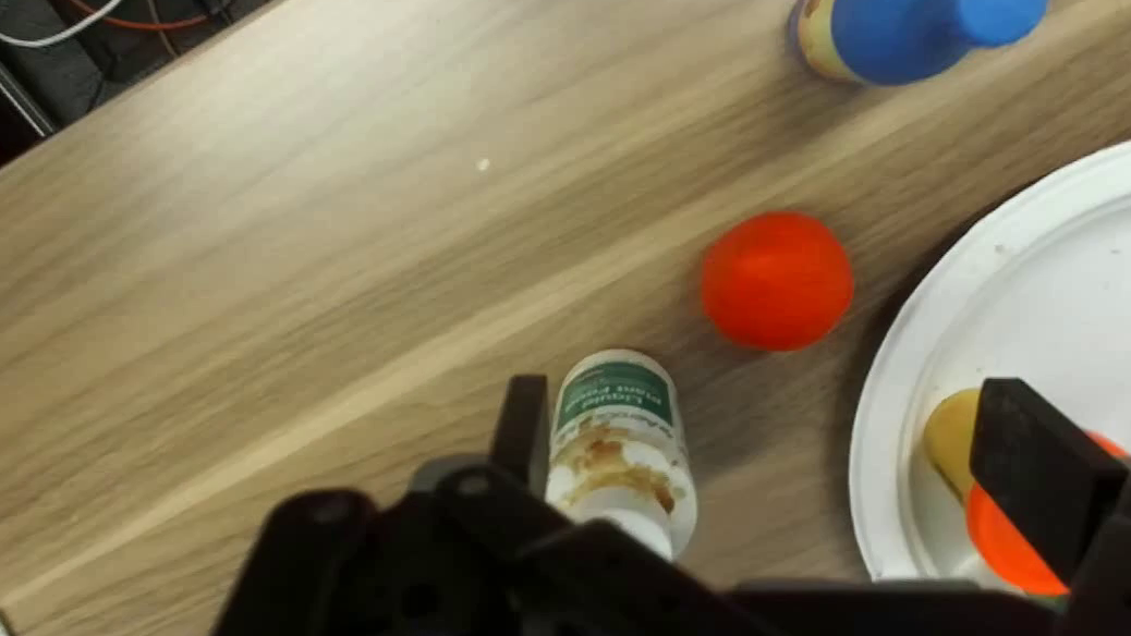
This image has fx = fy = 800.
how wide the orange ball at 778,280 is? 44 millimeters.
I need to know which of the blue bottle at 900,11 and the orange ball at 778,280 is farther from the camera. The orange ball.
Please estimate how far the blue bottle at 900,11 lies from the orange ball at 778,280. 79 millimeters.
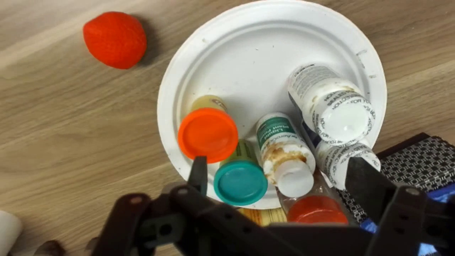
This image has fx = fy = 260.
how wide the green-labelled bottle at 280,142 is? 40 millimeters.
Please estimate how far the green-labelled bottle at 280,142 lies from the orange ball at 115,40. 149 millimeters.
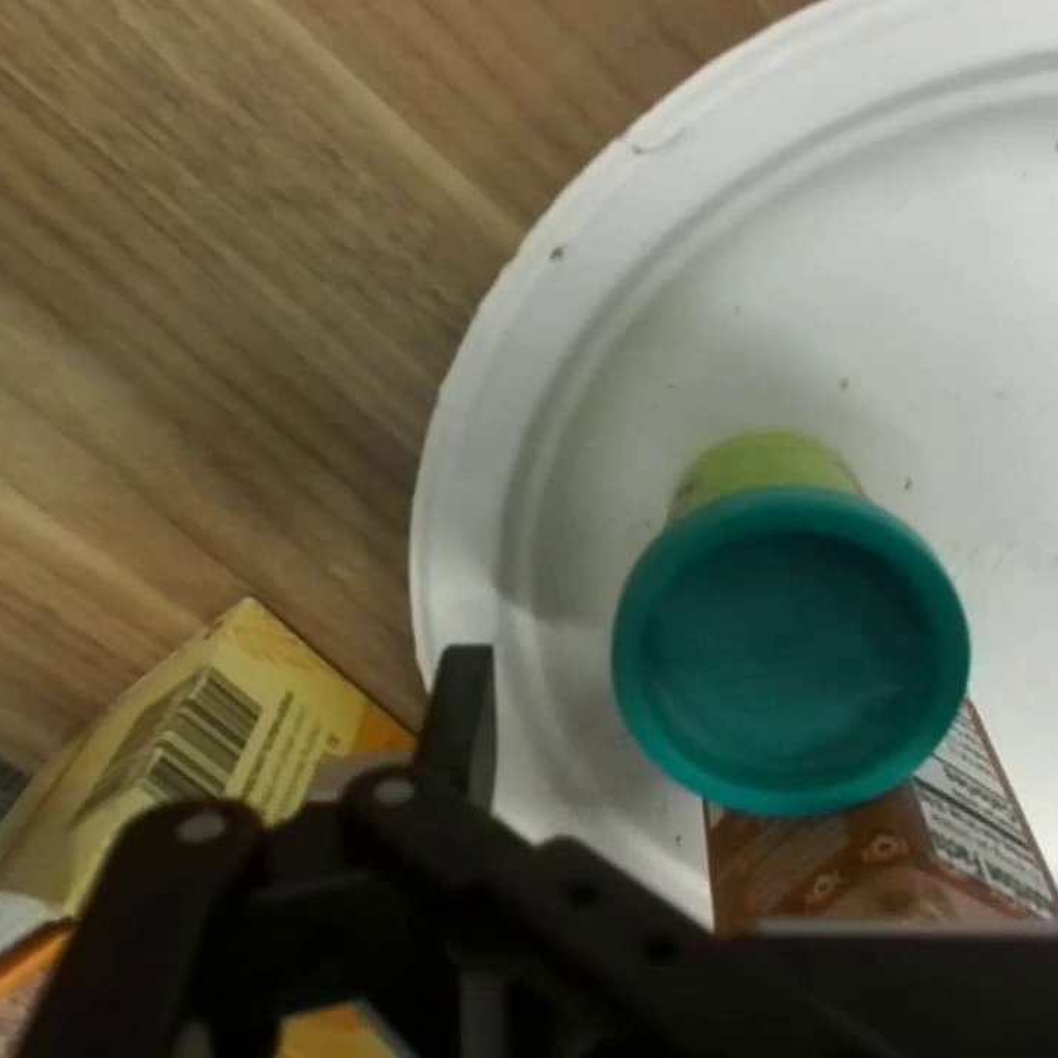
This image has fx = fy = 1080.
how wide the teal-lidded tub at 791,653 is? 48 millimeters.
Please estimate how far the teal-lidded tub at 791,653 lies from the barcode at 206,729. 102 millimeters.
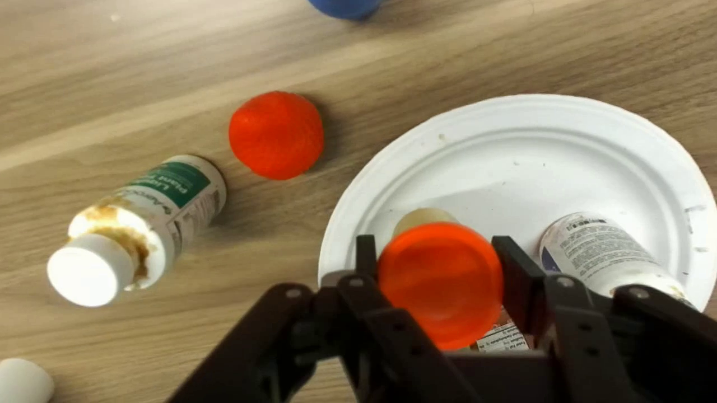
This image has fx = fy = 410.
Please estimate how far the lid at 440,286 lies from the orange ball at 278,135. 94 millimeters.
